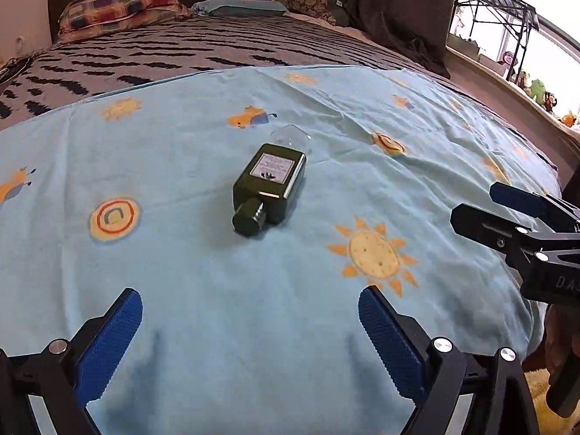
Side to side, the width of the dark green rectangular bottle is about 0.039 meters.
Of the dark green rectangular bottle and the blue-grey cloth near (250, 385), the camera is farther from the dark green rectangular bottle.
